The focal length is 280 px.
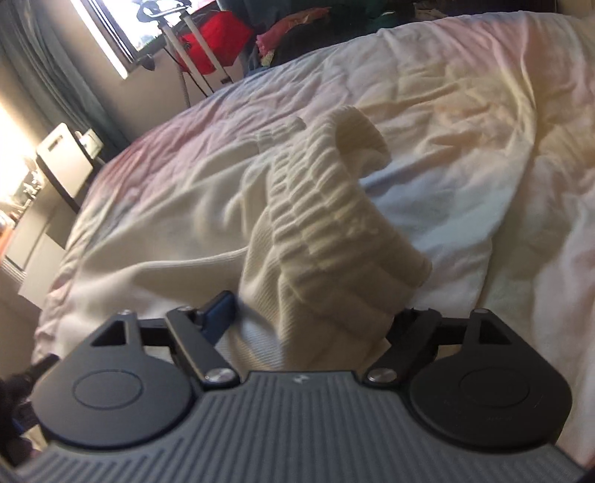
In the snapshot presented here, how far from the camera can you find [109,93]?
4.392 feet

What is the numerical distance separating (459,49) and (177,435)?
55.9 cm

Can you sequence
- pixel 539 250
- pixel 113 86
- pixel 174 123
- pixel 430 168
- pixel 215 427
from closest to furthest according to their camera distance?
1. pixel 215 427
2. pixel 539 250
3. pixel 430 168
4. pixel 174 123
5. pixel 113 86

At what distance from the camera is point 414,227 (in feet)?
0.64

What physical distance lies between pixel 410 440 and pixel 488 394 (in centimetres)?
2.3

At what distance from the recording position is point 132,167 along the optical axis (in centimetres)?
52.1

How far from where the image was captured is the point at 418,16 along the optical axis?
856 millimetres

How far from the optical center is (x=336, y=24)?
2.781 feet

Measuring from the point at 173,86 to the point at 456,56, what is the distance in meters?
1.65

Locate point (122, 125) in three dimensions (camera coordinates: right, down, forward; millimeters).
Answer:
(-1275, -763, 1532)

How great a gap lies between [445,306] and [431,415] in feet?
0.39

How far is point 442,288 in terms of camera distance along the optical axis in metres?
0.16

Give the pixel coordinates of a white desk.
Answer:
(63, 167)

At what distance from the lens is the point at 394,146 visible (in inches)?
10.48

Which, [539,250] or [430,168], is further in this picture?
[430,168]

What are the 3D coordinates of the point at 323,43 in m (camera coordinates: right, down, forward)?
(0.072, -0.715, 0.860)

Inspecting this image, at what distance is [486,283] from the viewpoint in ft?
0.48

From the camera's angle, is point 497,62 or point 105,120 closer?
point 497,62
